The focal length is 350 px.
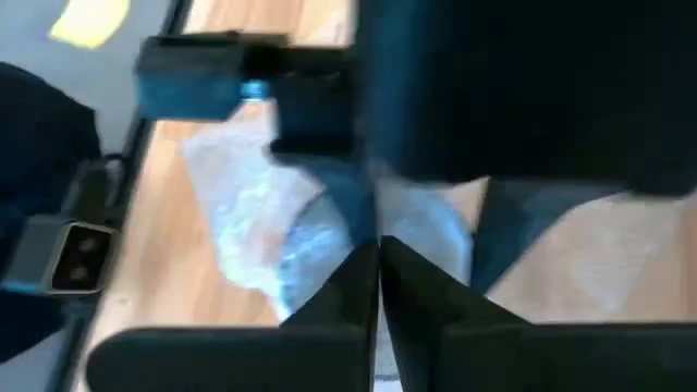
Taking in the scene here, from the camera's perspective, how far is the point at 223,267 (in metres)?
0.245

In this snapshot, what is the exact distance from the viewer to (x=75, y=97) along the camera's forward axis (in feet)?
0.928

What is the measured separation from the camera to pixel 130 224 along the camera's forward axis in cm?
25.4

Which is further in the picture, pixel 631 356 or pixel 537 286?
pixel 537 286

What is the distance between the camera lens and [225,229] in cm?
25.0

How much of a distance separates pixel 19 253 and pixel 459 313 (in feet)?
0.819

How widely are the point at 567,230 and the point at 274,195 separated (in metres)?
0.198

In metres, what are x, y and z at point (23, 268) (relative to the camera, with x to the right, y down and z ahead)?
(-0.183, 0.040, 0.198)

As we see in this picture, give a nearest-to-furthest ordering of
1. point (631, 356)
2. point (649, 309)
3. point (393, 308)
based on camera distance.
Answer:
1. point (631, 356)
2. point (393, 308)
3. point (649, 309)

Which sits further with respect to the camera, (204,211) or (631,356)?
(204,211)

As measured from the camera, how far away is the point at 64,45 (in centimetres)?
29.6

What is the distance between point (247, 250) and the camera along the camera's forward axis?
9.65 inches

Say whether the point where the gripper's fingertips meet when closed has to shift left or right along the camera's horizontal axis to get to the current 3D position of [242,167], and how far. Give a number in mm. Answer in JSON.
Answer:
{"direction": "left", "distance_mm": 88}

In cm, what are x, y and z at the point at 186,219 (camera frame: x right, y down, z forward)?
(-11.6, 1.6, 25.5)

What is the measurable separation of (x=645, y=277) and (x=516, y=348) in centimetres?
25.1

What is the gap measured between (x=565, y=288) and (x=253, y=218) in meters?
0.209

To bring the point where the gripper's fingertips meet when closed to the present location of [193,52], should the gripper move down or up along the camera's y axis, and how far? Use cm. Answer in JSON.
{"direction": "up", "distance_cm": 5.4}

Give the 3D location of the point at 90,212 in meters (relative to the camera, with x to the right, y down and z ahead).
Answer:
(-0.165, 0.010, 0.226)

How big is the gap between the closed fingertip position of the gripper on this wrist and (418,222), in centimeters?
2.6

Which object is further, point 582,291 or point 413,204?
point 582,291

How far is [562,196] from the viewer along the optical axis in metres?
0.110

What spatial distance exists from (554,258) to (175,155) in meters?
0.279

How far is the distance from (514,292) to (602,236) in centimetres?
7.0

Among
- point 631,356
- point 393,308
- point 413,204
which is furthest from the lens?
point 413,204

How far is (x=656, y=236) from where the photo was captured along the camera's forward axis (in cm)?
22.6

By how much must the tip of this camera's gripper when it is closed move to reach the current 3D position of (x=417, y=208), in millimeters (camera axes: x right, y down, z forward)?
(15, -15, 19)

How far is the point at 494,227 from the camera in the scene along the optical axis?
0.132 m
